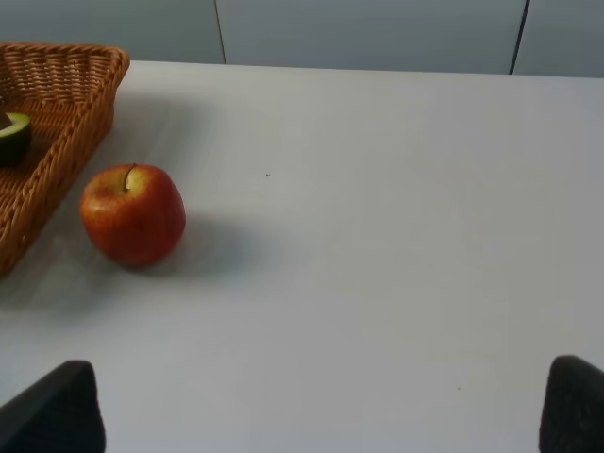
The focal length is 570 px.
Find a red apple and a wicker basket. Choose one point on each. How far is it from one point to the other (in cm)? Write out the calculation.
Red apple: at (133, 213), depth ≈ 43.2 cm
Wicker basket: at (66, 105), depth ≈ 61.5 cm
Gap across the image ≈ 17.4 cm
Depth gap = 61.5 − 43.2 = 18.3 cm
Straight-line distance = √(gap across the image² + depth gap²) = √(17.4² + 18.3²) = 25.3 cm
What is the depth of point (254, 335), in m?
0.43
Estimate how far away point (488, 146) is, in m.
0.56
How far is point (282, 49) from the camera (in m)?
0.76
